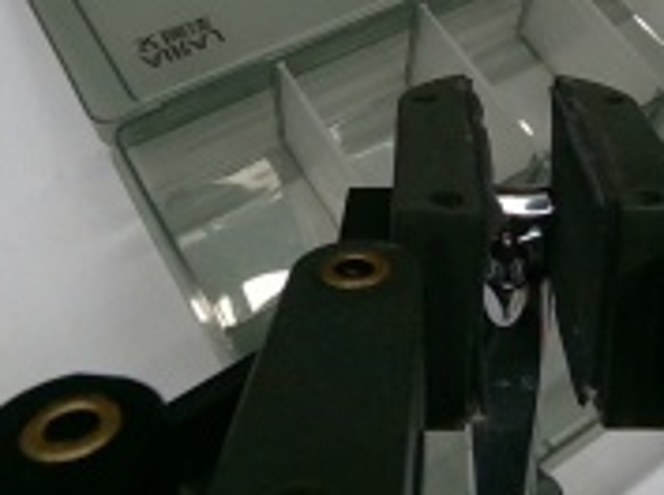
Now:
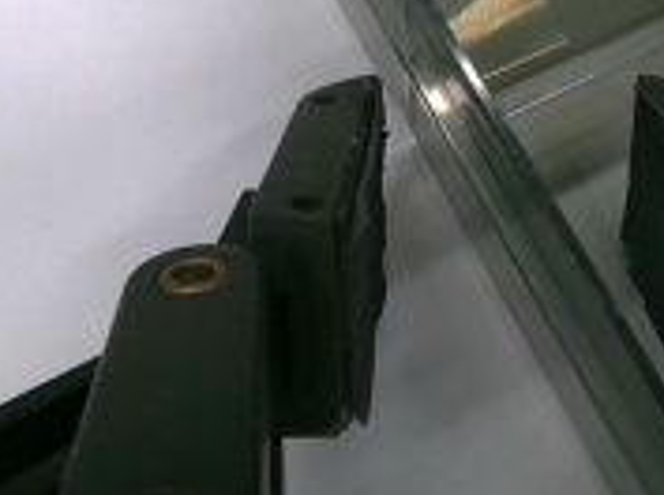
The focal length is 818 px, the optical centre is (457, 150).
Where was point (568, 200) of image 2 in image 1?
hidden
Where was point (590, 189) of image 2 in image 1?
hidden
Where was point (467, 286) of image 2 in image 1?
hidden
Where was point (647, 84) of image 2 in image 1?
on the gripper
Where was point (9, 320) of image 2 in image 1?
hidden
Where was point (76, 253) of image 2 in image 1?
hidden
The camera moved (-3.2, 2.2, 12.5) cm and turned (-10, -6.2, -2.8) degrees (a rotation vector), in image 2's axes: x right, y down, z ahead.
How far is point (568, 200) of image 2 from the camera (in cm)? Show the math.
In image 1: hidden, so can't triangulate
Estimated depth ≈ 11.2 cm
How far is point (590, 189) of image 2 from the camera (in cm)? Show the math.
In image 1: hidden, so can't triangulate
Estimated depth ≈ 11.3 cm
